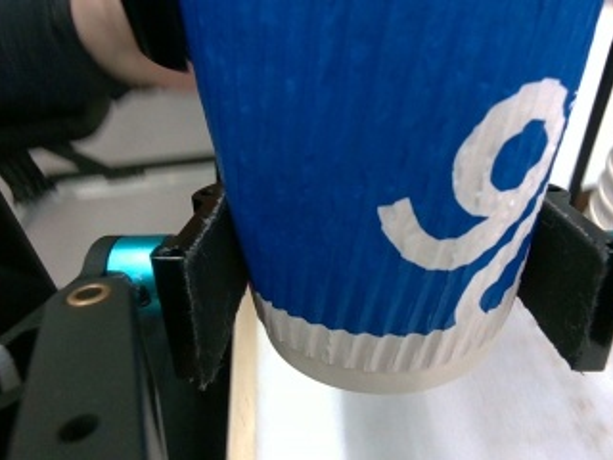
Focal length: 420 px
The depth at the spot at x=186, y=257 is 8 centimetres.
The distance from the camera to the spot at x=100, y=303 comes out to 7 centimetres.
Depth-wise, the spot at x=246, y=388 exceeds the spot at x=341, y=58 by 15 centimetres.
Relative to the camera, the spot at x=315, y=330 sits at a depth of 8 centimetres.
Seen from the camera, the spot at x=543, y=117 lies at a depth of 6 centimetres.
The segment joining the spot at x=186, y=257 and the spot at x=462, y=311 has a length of 5 centimetres.
